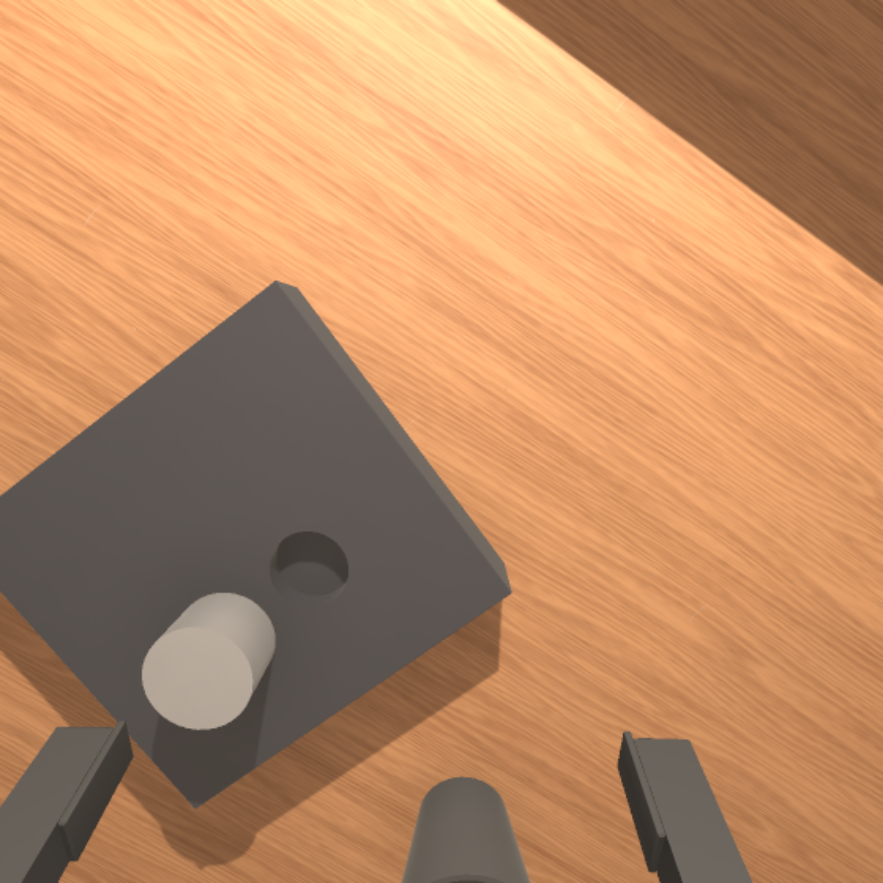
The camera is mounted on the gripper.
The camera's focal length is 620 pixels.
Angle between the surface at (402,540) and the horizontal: 0°
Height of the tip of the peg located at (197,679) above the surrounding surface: 0.04 meters
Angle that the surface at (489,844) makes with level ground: 82°
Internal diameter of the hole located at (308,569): 0.04 meters
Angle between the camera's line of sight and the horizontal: 80°
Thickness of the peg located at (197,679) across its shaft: 0.05 meters
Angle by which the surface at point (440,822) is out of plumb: 8°
